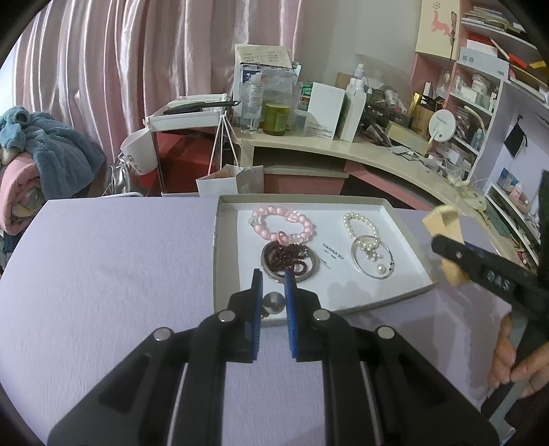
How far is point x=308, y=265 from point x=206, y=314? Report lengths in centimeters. About 13.7 cm.
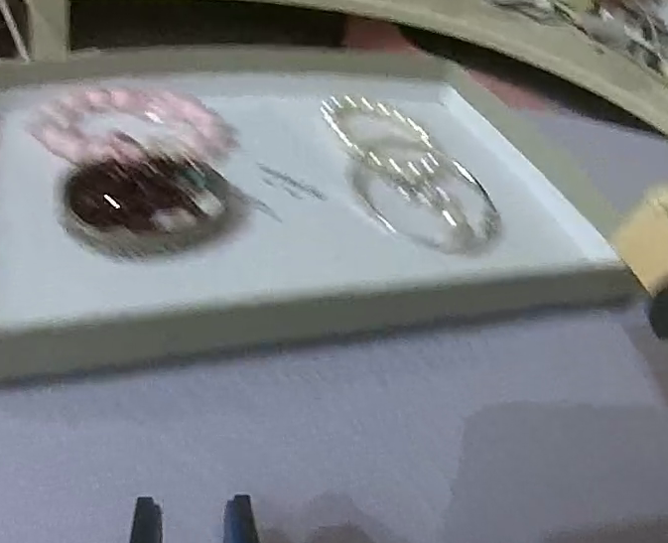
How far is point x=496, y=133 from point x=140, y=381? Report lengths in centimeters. About 26.1 cm.
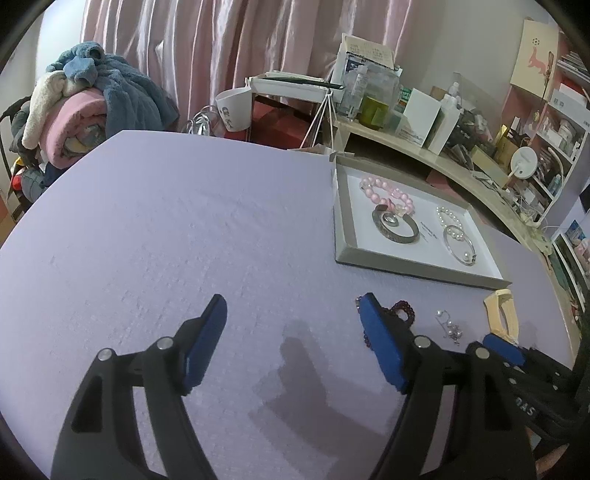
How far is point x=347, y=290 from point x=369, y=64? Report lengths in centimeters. About 72.1 cm.
